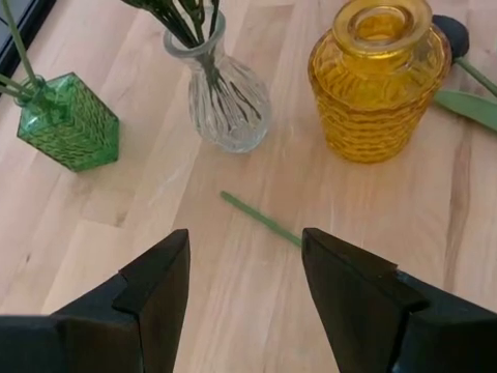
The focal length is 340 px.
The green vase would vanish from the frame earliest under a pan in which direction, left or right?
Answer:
Right.
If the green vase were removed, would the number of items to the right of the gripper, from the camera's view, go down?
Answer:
No.
